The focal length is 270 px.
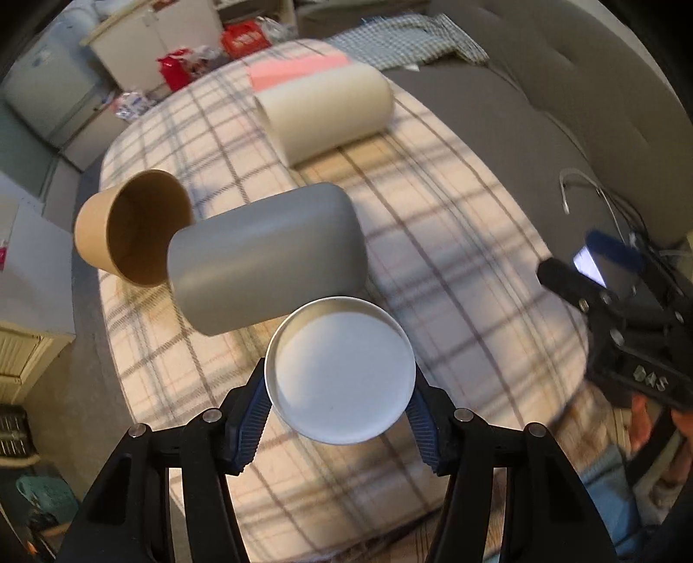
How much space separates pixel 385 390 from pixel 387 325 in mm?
23

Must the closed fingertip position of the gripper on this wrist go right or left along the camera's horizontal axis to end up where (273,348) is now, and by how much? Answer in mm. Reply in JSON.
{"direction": "left", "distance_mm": 22}

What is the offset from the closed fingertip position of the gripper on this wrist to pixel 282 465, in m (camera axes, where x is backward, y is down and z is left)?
(-0.025, 0.083, 0.038)

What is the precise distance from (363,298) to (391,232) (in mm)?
54

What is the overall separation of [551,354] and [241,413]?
219 millimetres

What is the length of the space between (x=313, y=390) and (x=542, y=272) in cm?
13.3

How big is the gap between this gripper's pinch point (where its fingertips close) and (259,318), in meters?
0.047

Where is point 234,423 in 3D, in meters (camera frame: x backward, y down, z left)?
(-0.070, 0.039, 0.031)

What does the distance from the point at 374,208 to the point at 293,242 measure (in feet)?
0.329

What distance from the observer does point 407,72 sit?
20.10 inches

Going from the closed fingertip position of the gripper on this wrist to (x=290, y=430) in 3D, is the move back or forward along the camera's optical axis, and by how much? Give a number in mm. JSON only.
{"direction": "forward", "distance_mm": 31}

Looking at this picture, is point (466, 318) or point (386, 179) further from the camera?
point (386, 179)

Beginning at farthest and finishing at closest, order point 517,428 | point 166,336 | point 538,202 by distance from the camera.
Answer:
point 538,202
point 166,336
point 517,428

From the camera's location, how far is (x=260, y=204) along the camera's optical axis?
12.1 centimetres

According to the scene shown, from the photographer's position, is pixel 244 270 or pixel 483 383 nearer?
pixel 244 270

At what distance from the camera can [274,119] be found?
149 millimetres

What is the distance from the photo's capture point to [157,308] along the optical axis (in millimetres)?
187

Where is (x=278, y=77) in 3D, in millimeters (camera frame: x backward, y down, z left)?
(-168, -188, 50)

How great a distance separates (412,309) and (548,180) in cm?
55.2

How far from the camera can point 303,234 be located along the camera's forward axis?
11.9cm

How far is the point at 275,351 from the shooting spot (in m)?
0.092

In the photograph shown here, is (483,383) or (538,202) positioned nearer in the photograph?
(483,383)

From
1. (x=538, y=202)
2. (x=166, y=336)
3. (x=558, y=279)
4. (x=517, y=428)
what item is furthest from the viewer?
(x=538, y=202)

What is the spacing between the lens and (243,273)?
0.120 metres

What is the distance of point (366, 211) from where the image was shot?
0.194 metres

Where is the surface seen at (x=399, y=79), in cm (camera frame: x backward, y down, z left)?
(-50.2, -55.5, -16.3)

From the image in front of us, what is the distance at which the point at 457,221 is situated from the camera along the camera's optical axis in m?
0.188
